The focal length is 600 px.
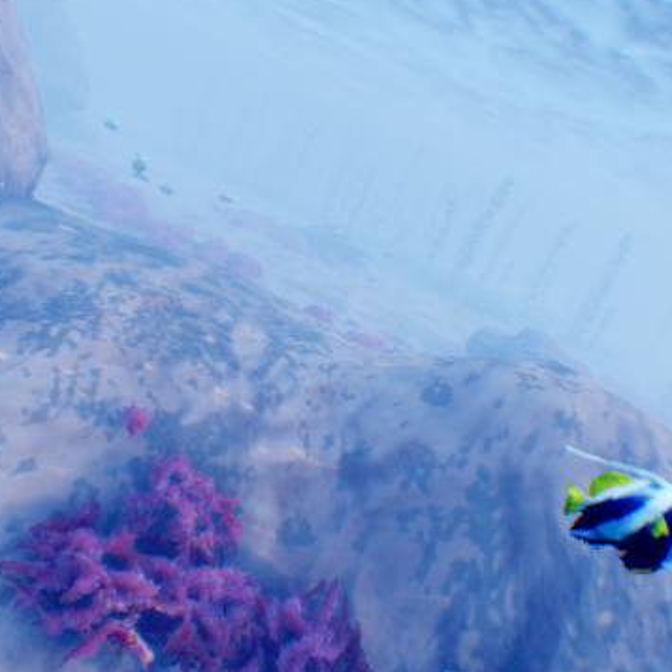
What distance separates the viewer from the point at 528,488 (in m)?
7.28

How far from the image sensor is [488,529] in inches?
275

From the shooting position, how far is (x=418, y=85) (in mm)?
46829

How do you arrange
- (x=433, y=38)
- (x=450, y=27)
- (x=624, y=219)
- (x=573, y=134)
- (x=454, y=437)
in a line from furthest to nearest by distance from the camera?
(x=624, y=219)
(x=573, y=134)
(x=433, y=38)
(x=450, y=27)
(x=454, y=437)

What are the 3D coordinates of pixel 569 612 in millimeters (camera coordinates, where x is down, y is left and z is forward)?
(2996, -2522, 6720)

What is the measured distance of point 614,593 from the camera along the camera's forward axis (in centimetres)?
687

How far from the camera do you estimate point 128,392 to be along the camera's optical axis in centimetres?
734

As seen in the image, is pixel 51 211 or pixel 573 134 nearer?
pixel 51 211

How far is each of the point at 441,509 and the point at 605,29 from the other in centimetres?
2086

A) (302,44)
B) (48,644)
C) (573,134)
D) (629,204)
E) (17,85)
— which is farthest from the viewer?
(629,204)

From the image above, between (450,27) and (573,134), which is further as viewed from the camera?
(573,134)

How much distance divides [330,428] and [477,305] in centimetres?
2934

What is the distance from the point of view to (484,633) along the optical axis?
657 cm

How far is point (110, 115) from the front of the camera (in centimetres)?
6240

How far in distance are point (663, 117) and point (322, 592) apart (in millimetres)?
30181

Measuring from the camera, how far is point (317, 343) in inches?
402

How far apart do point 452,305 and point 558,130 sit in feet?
53.1

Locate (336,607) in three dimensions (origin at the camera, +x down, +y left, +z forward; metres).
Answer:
(2.77, 0.01, 6.25)

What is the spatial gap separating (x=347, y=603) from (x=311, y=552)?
67 centimetres

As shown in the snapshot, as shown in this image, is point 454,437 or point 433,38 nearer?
point 454,437

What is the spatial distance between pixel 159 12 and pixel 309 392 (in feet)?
251

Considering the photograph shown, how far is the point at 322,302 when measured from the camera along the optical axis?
73.6 ft

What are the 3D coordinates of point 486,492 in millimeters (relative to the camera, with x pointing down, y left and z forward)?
(1835, -1765, 7232)
